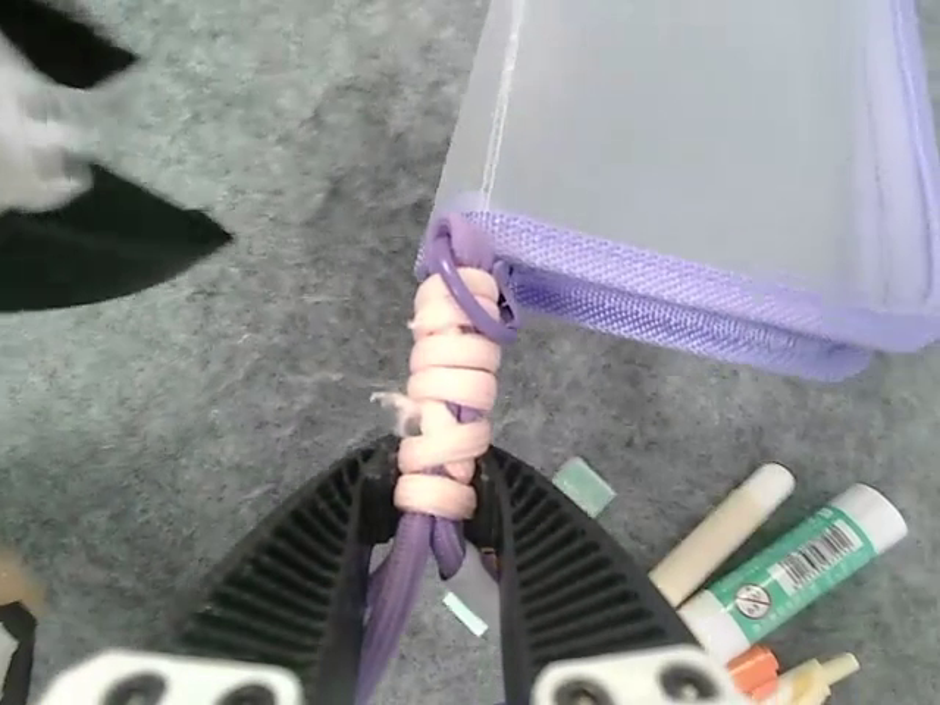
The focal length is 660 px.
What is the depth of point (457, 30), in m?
0.229
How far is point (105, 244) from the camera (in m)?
0.107
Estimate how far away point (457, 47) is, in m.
0.229
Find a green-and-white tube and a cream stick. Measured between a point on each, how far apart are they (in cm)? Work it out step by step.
Green-and-white tube: pixel (793, 564), depth ≈ 19.8 cm
Cream stick: pixel (720, 536), depth ≈ 20.6 cm
Gap in the image plane ≈ 2.0 cm
Depth gap = 20.6 - 19.8 = 0.8 cm
Total distance = √(gap in the image plane² + depth gap²) = √(2.0² + 0.8²) = 2.2 cm
